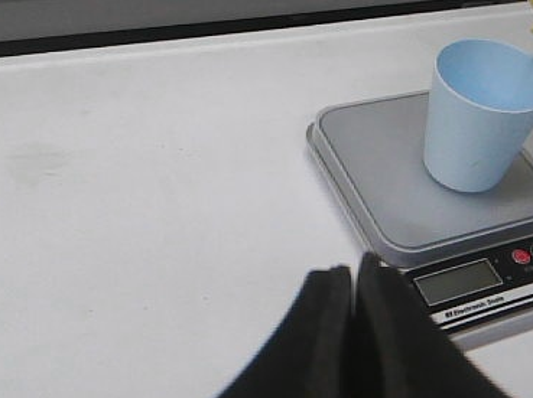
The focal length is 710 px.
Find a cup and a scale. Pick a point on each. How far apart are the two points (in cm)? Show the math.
Cup: at (490, 93), depth ≈ 48.1 cm
Scale: at (497, 263), depth ≈ 45.8 cm
Offset in the image plane ≈ 11.2 cm
Depth offset = 48.1 - 45.8 = 2.3 cm
Straight-line distance = sqrt(offset in the image plane^2 + depth offset^2) = sqrt(11.2^2 + 2.3^2) = 11.4 cm
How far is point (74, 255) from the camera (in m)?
0.45
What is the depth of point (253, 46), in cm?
63.6
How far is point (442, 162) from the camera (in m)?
0.47
